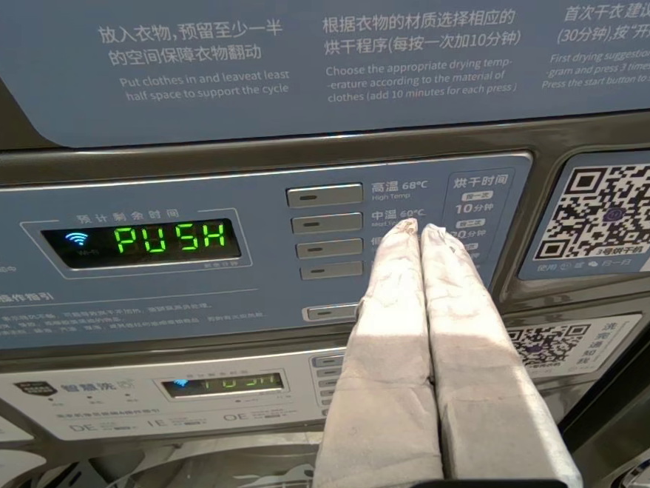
The green PUSH display at pixel [171, 238] or the QR sticker at pixel [614, 212]: which one is nearer the camera? the green PUSH display
What's the overall length of the green PUSH display at pixel [171, 238]? about 7.0 centimeters
